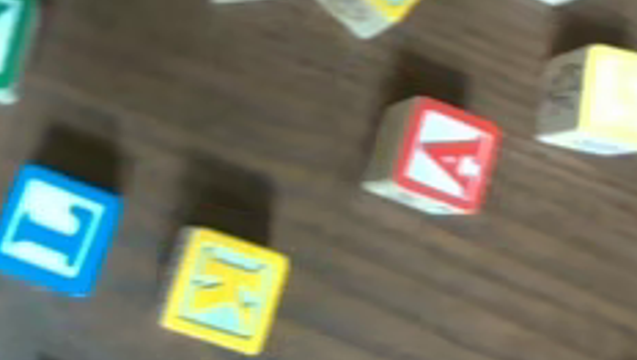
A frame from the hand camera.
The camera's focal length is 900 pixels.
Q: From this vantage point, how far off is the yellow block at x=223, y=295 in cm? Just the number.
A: 25.8
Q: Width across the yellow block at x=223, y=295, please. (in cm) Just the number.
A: 3.1
